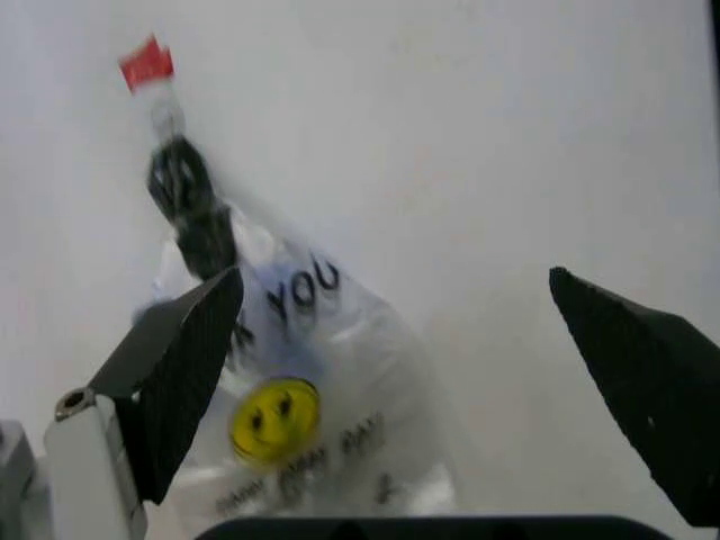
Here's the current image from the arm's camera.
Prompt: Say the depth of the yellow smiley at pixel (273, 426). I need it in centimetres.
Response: 40.0cm

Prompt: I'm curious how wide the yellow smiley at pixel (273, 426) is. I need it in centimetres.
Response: 9.6cm

